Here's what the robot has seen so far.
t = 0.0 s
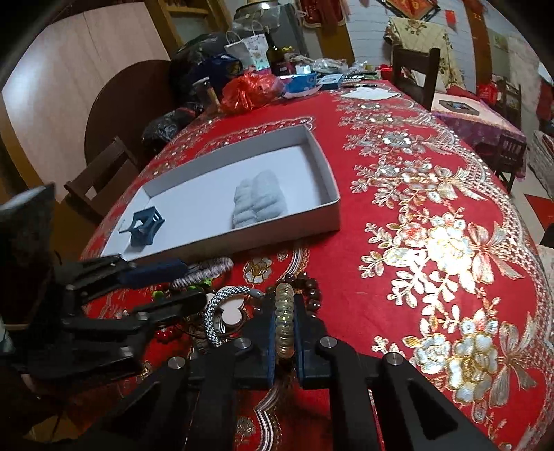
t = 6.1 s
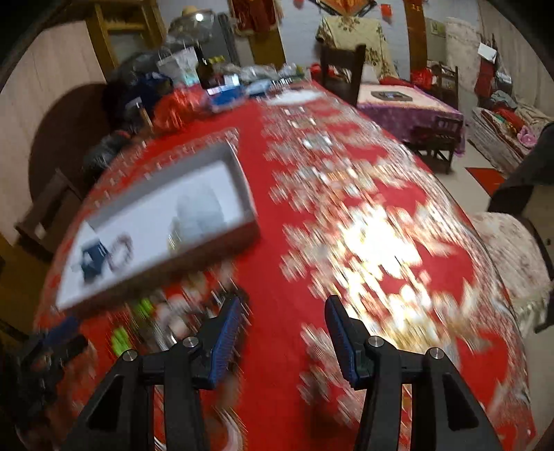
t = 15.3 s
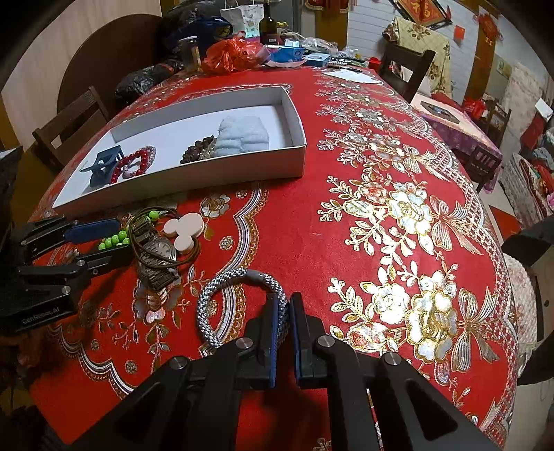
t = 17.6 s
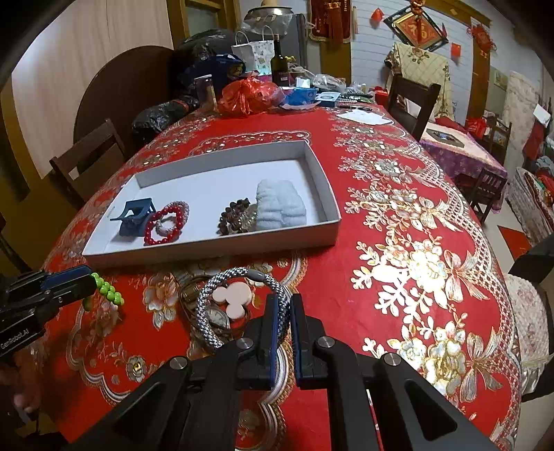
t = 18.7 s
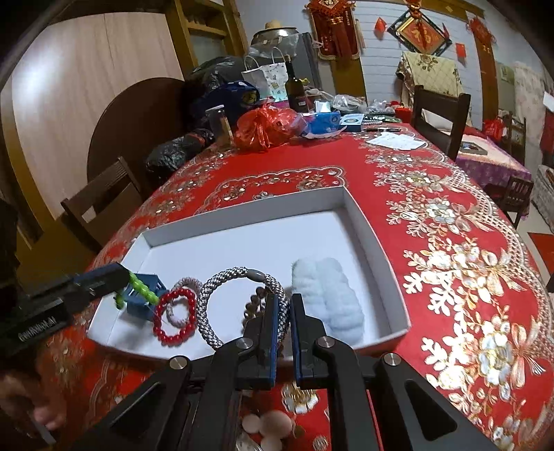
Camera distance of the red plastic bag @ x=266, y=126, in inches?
22.7
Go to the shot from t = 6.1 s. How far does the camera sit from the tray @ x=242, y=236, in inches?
8.0
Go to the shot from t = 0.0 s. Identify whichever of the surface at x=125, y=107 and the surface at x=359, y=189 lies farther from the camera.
surface at x=125, y=107
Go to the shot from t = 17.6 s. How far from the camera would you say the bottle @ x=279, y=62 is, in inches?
26.5
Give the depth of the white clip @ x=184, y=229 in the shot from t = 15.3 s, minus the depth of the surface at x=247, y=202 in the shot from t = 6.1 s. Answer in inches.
-3.9
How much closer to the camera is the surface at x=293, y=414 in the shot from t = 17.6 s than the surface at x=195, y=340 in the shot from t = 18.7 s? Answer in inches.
2.5
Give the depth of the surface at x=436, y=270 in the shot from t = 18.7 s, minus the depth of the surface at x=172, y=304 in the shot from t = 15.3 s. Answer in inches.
1.8
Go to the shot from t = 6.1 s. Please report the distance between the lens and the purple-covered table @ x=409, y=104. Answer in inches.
47.4
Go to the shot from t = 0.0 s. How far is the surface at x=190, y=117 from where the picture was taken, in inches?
35.6
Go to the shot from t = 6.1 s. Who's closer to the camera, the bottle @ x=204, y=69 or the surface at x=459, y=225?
surface at x=459, y=225
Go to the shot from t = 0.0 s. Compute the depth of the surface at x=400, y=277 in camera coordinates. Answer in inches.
5.7
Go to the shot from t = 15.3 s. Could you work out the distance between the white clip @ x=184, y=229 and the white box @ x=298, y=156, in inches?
4.4
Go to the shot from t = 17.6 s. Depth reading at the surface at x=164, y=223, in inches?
10.4
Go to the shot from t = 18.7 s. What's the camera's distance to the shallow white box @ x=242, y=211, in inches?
11.7
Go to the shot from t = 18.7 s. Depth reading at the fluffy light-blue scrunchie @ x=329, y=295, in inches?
5.8
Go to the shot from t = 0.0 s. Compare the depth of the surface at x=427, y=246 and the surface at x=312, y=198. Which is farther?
surface at x=312, y=198
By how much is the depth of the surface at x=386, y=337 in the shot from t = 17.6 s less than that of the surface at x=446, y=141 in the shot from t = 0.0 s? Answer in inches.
3.5
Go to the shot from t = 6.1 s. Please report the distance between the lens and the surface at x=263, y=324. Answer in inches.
6.4
